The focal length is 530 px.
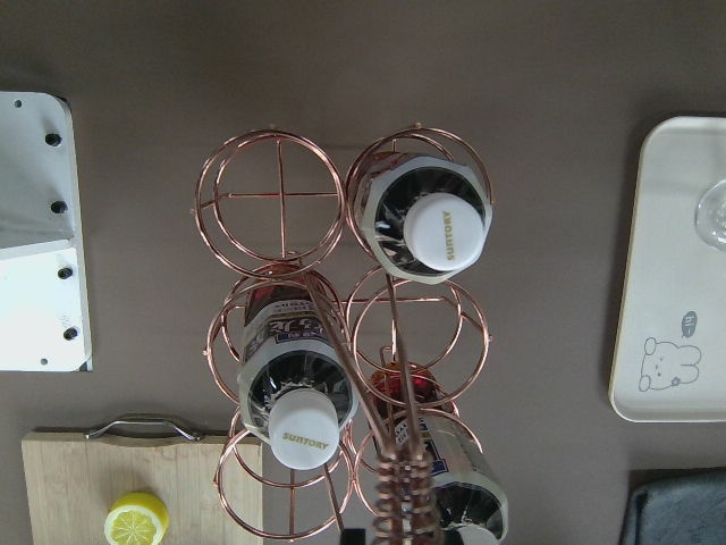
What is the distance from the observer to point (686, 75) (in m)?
0.483

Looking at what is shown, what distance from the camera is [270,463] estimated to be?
21.96 inches

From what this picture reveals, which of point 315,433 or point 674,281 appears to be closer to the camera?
point 315,433

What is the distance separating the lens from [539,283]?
52.3cm

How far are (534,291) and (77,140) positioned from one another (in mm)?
452

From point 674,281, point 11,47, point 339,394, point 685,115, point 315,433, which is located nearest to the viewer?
point 315,433

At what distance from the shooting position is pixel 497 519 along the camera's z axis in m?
0.263

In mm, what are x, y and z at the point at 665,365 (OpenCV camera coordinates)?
(312, 93, 546)

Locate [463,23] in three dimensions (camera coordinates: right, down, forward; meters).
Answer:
(0.088, -0.223, 0.466)

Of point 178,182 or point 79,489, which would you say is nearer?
point 178,182

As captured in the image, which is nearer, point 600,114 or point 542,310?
point 600,114

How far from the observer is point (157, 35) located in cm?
45.9

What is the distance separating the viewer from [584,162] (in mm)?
498

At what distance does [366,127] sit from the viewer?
483 mm

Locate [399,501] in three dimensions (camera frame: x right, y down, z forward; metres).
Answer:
(0.013, 0.079, 0.185)

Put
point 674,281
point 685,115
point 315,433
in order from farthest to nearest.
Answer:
point 674,281
point 685,115
point 315,433

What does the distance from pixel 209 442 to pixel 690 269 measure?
512mm

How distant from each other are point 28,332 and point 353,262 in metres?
0.313

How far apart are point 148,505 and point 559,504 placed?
437mm

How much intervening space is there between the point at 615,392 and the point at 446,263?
0.414 m

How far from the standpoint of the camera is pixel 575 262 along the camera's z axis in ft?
1.704

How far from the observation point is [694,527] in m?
0.583

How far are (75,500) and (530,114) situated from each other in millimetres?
595
